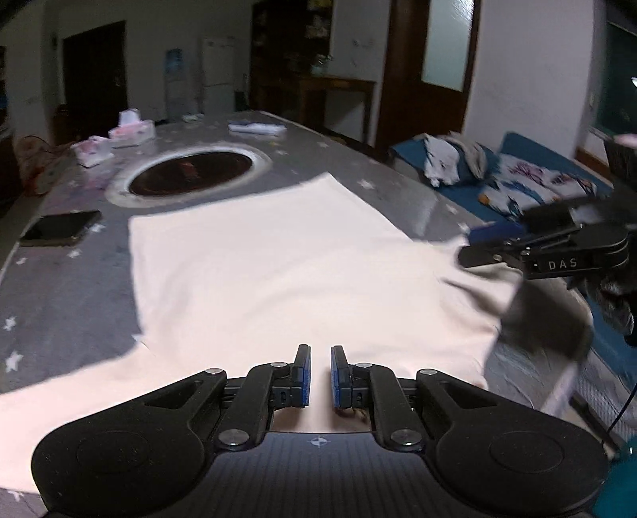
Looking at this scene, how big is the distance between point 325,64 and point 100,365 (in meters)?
3.086

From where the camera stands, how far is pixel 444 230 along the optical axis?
0.359m

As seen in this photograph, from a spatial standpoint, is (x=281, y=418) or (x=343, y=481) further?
(x=281, y=418)

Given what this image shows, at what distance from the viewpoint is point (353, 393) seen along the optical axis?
10.0 centimetres

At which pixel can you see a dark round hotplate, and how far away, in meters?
(191, 173), 0.471 meters

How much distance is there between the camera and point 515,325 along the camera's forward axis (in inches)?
9.30

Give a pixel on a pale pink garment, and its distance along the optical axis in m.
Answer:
(271, 259), 0.276 m

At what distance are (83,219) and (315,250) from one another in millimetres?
347

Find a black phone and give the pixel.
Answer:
(60, 233)

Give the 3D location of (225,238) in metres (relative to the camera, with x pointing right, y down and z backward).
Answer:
(-0.100, -0.044, -0.297)

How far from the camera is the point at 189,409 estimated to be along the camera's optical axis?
0.220 ft

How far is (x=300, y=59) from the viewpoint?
2.978 meters

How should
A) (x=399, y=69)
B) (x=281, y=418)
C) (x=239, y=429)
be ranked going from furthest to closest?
(x=399, y=69)
(x=281, y=418)
(x=239, y=429)

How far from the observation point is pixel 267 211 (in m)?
0.345

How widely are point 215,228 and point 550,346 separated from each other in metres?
0.370

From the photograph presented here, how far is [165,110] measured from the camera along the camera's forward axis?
12.010 ft

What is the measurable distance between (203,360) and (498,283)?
0.929ft

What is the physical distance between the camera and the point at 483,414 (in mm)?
59

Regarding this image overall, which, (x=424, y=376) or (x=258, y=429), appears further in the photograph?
(x=424, y=376)

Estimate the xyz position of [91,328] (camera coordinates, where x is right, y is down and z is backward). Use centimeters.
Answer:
(-20.0, 4.2, -19.9)

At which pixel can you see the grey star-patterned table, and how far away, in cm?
(72, 303), 21.7 cm
